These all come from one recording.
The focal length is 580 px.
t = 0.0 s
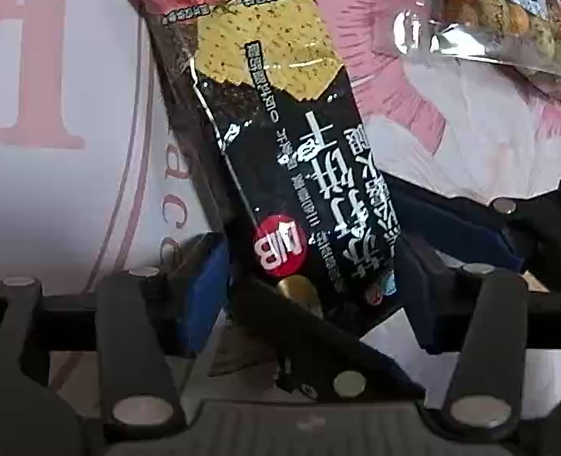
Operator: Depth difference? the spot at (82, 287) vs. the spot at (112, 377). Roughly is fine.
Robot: about 7 cm
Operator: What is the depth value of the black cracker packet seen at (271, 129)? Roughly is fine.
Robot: about 16 cm
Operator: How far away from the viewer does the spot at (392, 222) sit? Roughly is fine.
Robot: about 18 cm
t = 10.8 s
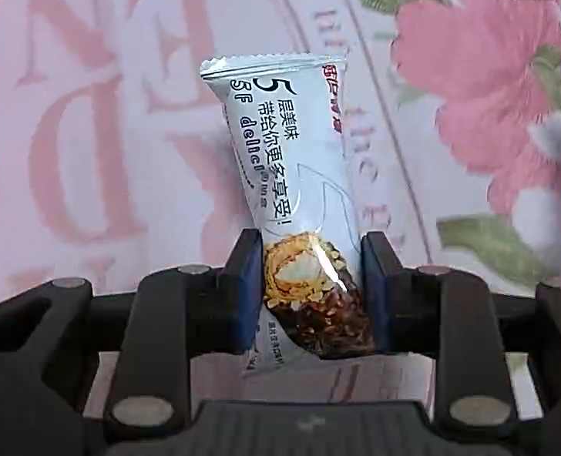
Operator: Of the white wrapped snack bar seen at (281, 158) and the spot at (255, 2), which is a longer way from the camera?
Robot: the spot at (255, 2)
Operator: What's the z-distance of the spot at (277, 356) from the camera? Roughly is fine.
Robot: about 15 cm
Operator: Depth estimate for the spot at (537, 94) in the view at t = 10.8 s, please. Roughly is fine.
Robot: about 26 cm
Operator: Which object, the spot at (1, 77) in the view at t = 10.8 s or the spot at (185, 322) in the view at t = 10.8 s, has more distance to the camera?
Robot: the spot at (1, 77) in the view at t = 10.8 s
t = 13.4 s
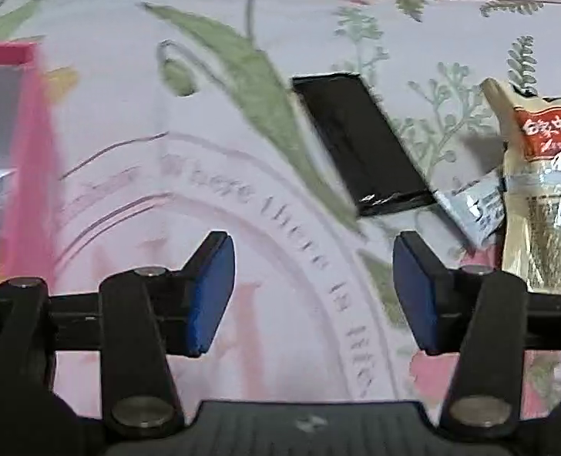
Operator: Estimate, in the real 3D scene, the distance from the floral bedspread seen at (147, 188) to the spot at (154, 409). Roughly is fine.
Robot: about 30 cm
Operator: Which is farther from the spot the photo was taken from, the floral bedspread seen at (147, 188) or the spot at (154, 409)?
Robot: the floral bedspread seen at (147, 188)
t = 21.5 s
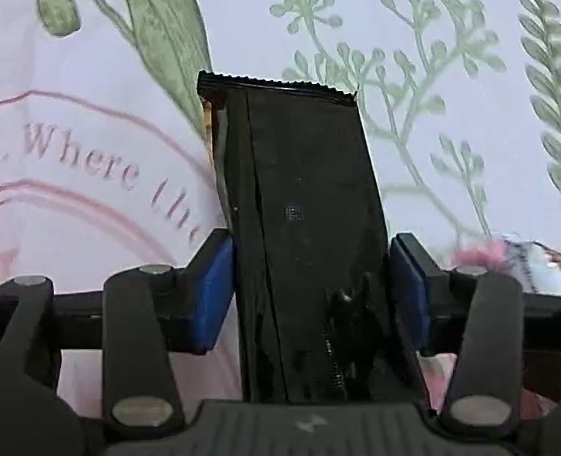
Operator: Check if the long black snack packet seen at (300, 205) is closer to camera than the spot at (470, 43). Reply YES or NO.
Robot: YES
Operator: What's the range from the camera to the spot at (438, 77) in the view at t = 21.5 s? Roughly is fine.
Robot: about 29 cm
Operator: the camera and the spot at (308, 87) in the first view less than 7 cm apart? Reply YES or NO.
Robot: NO
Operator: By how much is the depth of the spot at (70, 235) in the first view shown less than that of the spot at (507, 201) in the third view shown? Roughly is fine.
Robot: 22 cm
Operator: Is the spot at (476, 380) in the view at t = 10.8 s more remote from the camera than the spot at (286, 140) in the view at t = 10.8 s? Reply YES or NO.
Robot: NO
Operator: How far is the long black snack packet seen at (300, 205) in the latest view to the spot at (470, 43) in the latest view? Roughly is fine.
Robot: about 19 cm
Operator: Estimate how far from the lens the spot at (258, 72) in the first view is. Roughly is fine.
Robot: about 15 cm
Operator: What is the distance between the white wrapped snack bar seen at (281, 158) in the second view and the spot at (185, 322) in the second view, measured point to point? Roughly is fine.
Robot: about 7 cm
